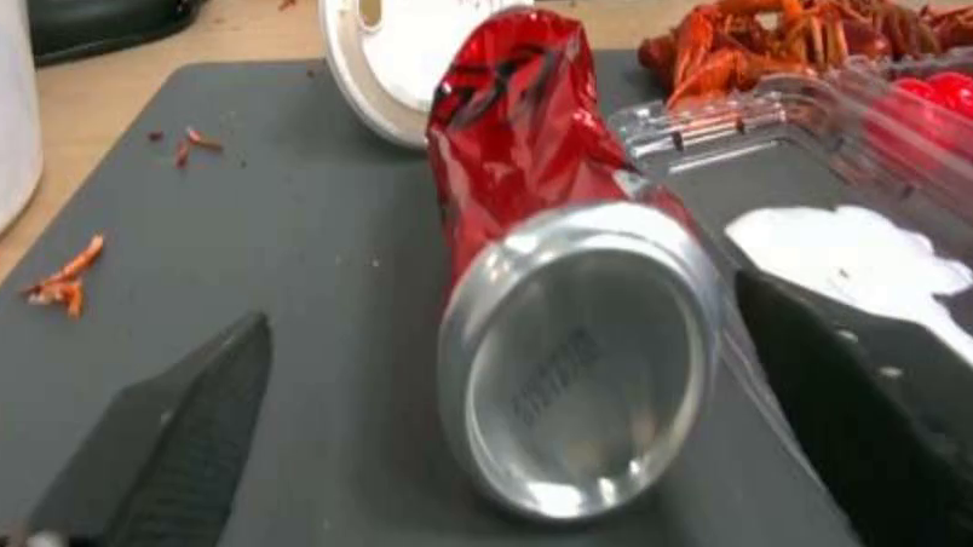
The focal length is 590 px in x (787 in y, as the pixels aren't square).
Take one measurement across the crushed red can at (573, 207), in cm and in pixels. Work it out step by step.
Real span ≈ 12.4 cm
Edge pixels: (566, 19), (586, 517)
Span in the image = √((586 - 566)² + (517 - 19)²) = 498 px
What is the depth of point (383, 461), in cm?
13.6
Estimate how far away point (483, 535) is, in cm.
12.2
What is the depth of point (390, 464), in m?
0.135
